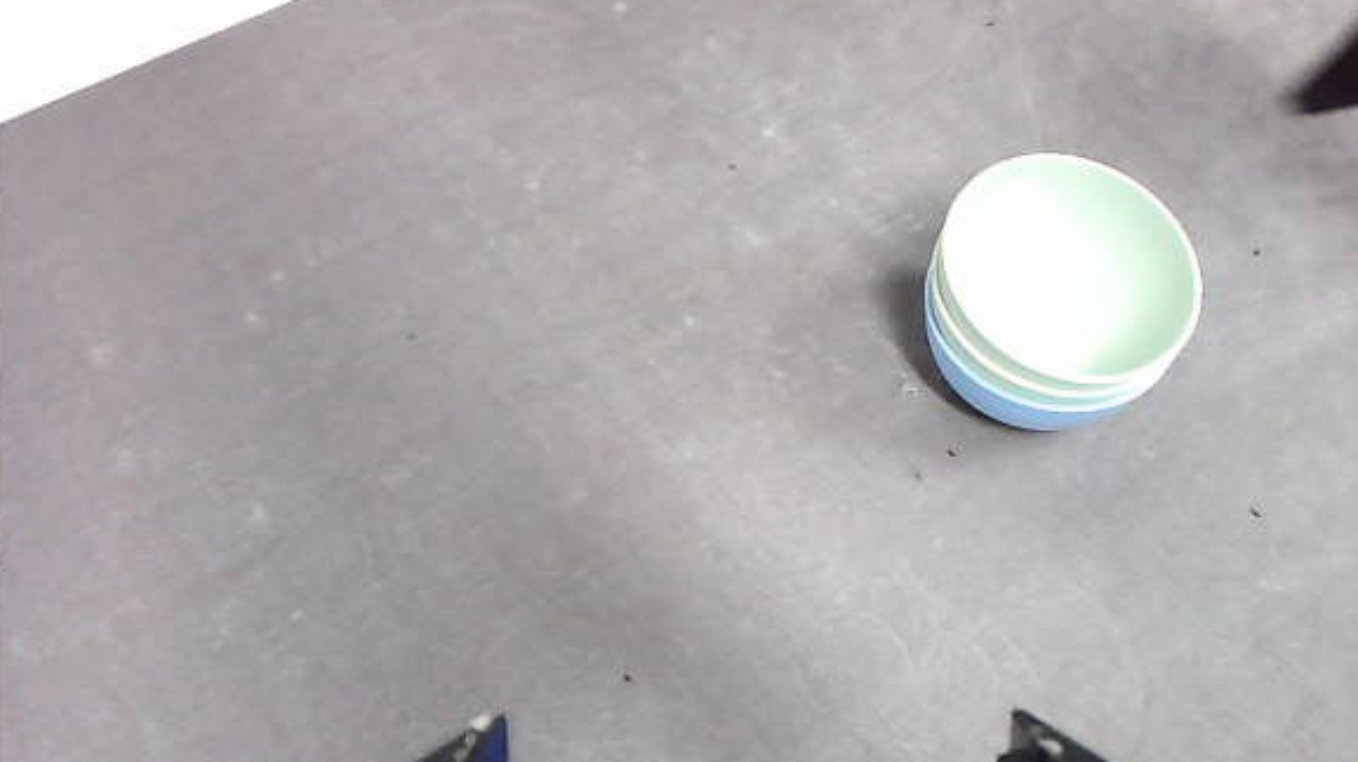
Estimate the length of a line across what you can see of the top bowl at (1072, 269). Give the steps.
Actual span ≈ 14.1 cm
Edge pixels: (947, 216), (1193, 322)
Span in the image = √((1193 − 947)² + (322 − 216)²) = 268 px
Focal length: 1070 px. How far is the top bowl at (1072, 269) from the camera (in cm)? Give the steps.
Distance from the camera = focal length × actual span ÷ span in the image = 1070 × 14.1 ÷ 268 = 56.3 cm
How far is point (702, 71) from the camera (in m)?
0.72
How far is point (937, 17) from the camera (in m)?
0.76
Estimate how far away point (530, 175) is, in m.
0.68
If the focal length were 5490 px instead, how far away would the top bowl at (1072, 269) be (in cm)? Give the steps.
Distance from the camera = focal length × actual span ÷ span in the image = 5490 × 14.1 ÷ 268 = 288.8 cm
